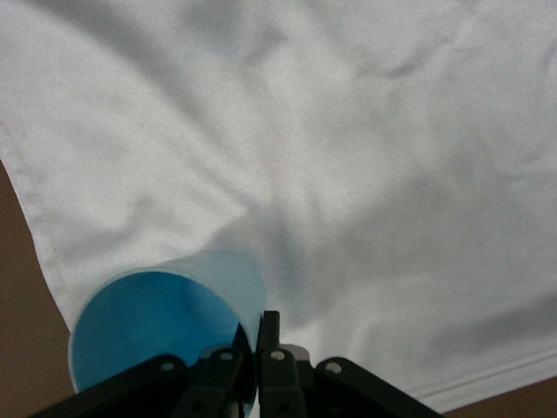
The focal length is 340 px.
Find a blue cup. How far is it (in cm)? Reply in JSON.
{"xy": [180, 306], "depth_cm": 19.9}
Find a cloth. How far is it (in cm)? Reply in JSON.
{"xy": [360, 145], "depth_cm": 20.7}
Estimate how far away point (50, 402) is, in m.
0.219
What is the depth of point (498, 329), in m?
0.208
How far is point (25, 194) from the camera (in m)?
0.209
